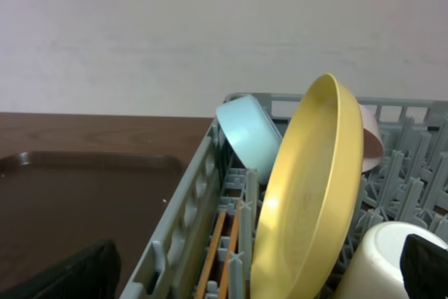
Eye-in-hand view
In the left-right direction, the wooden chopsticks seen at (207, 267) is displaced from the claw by 1.8 in left.
